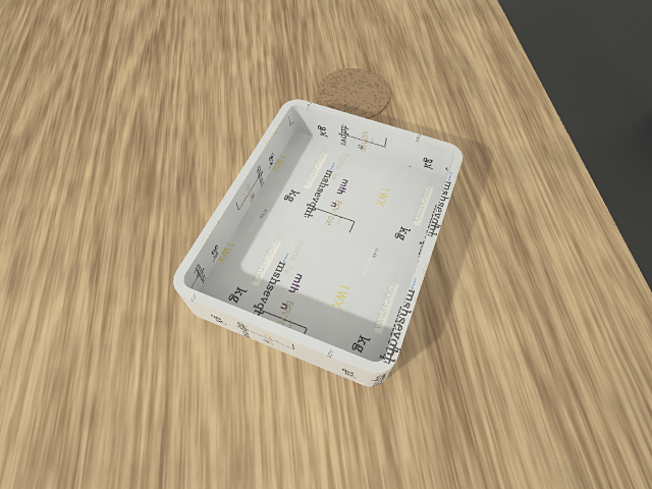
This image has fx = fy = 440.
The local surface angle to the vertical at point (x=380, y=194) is 90°.
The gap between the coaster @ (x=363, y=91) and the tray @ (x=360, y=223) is 3.4 centimeters.
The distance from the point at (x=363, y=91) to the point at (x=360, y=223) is 19.3 centimeters.
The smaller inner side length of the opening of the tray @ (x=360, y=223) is 17.5 centimeters.
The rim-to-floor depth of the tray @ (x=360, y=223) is 4.0 centimeters.
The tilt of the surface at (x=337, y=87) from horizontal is 0°.
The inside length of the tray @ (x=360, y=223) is 22.4 centimeters.
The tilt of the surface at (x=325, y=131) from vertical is 0°.
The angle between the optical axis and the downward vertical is 29°.
